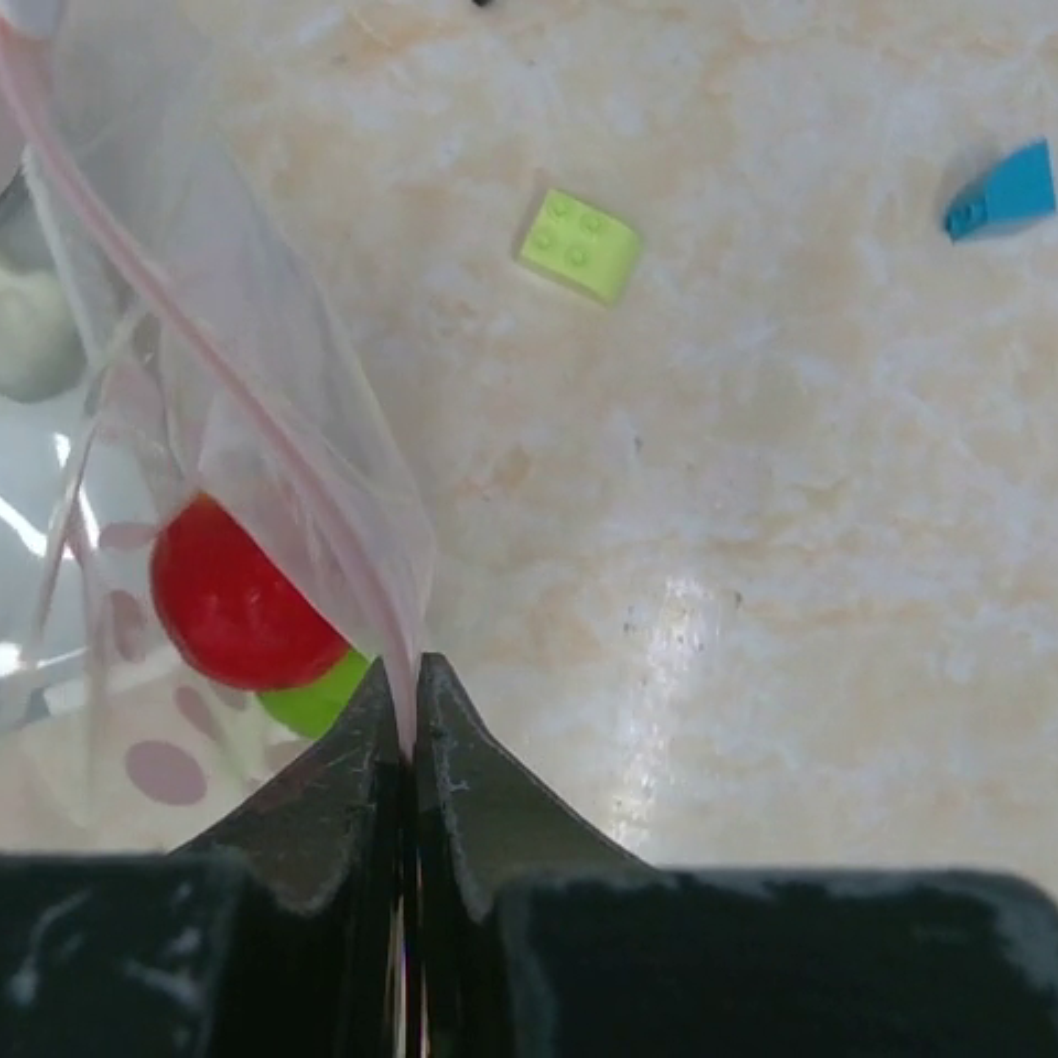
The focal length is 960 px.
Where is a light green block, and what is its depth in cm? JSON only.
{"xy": [583, 243], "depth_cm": 41.5}
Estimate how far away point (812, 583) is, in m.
0.434
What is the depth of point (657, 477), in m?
0.435
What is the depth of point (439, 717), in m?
0.113
